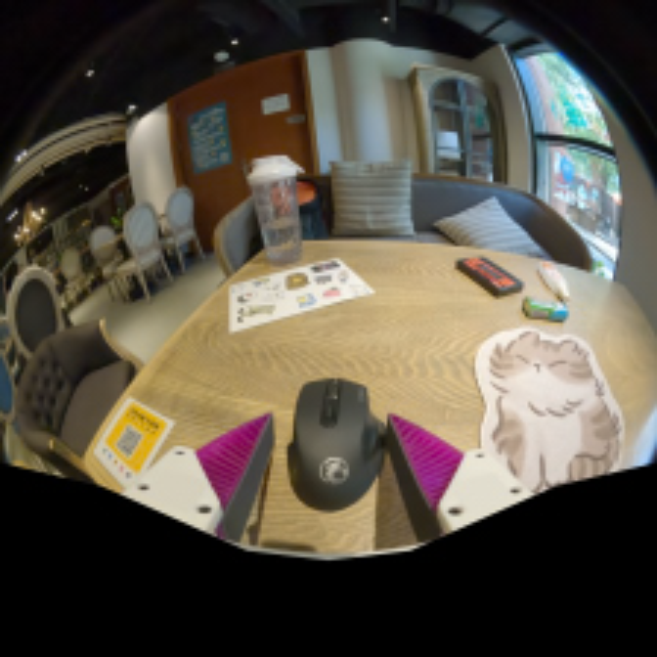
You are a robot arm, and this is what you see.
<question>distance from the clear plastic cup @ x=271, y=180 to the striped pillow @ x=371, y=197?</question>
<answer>37.5 in</answer>
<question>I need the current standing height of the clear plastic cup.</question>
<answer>8.3 in</answer>
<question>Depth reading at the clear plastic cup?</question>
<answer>15.8 in</answer>
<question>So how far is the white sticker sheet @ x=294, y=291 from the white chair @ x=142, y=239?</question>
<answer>102.4 in</answer>
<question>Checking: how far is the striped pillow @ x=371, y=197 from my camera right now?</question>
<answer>47.3 in</answer>
